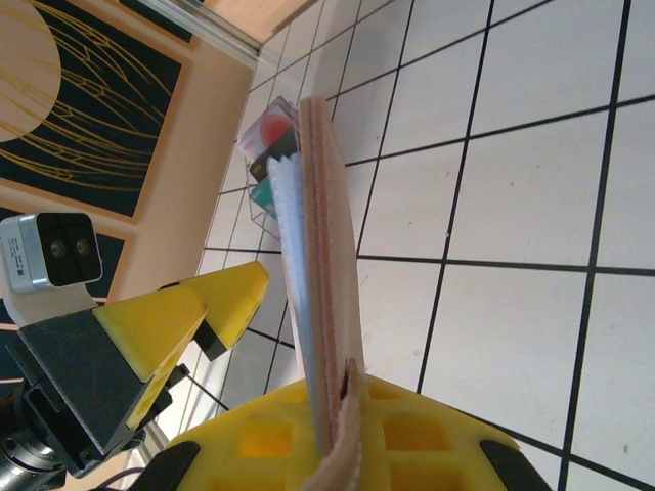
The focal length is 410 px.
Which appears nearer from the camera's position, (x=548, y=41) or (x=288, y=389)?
(x=288, y=389)

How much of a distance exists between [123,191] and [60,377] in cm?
62.5

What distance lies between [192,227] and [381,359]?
0.555 metres

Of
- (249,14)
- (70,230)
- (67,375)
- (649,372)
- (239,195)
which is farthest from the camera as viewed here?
(249,14)

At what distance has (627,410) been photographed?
7.64 inches

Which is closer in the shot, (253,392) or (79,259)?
(79,259)

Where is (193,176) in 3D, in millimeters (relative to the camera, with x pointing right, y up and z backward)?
(-255, 141, -773)

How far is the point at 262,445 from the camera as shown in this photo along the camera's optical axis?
2.78 inches

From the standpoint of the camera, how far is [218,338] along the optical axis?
0.276 metres

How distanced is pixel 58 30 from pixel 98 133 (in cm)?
16.7

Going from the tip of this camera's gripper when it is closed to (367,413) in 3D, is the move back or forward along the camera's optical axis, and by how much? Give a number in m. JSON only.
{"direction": "back", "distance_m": 0.022}

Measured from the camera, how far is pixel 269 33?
78.0cm

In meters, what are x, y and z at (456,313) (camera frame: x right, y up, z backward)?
(0.091, -0.045, -0.282)

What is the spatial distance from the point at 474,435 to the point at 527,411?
0.654 ft

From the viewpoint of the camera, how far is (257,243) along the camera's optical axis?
21.59 inches

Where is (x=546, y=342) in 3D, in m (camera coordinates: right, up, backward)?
(0.126, -0.053, -0.232)

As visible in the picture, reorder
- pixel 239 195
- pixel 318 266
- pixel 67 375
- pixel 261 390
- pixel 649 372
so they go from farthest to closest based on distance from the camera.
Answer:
pixel 239 195
pixel 261 390
pixel 649 372
pixel 67 375
pixel 318 266

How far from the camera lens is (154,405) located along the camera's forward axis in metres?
0.213

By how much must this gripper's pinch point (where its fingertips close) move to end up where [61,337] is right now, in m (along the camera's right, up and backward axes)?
(-0.105, 0.000, -0.063)

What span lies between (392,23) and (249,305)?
35.7cm

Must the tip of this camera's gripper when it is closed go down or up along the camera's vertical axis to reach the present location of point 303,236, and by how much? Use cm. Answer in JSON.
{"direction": "up", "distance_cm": 3.6}

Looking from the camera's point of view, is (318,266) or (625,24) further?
(625,24)

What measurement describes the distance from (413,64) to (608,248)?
0.261 metres

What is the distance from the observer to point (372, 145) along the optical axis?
41.2 cm

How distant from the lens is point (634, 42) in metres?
0.239

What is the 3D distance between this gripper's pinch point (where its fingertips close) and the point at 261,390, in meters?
0.380

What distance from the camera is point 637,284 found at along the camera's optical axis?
20.5 cm
